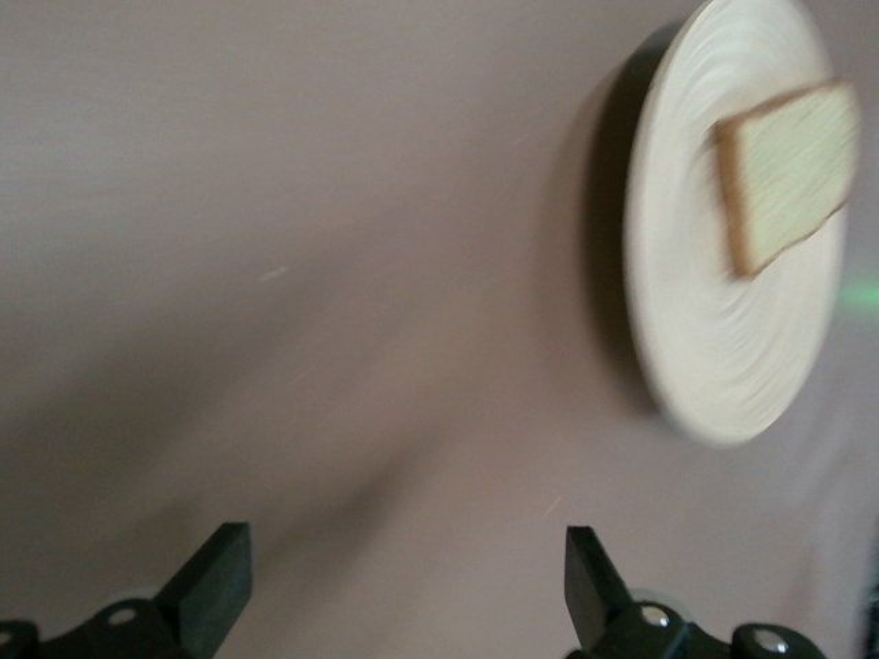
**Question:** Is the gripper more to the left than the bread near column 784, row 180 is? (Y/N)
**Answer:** Y

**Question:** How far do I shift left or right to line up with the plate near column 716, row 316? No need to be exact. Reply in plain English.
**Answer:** I'd say 20 cm to the right.

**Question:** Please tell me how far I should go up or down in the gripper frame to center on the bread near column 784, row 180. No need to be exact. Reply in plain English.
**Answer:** 15 cm up in the tool frame.

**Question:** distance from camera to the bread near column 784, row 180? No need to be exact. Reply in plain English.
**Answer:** Estimated at 37 cm.

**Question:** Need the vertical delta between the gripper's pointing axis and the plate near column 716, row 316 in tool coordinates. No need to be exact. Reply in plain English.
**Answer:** Target offset 6 cm up.

